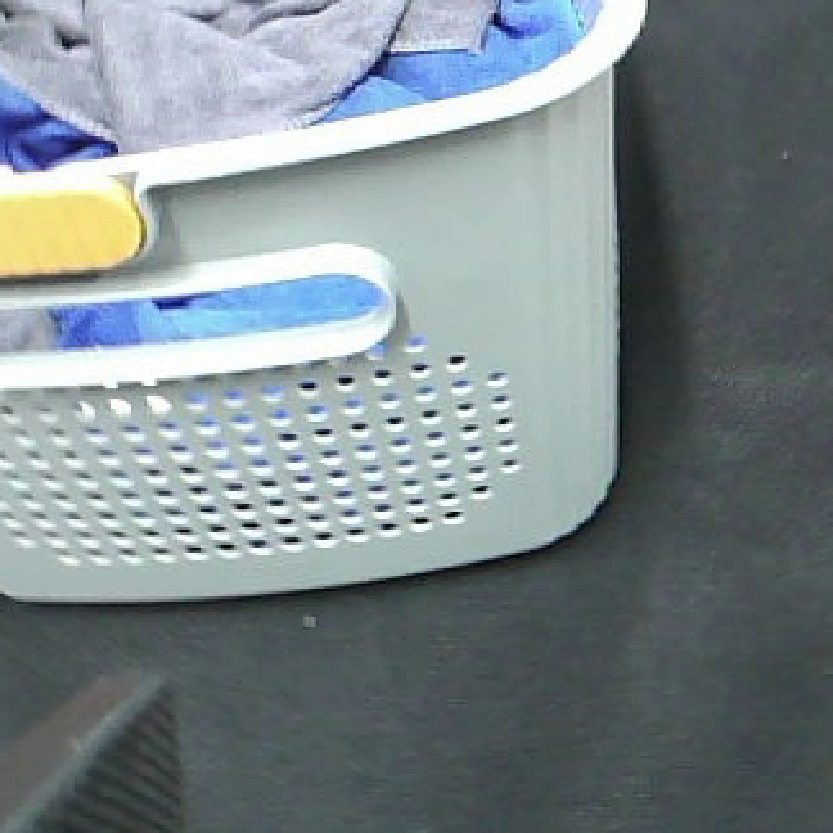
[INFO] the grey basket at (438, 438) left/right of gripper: Left
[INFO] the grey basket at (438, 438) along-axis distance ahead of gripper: 9.7 in
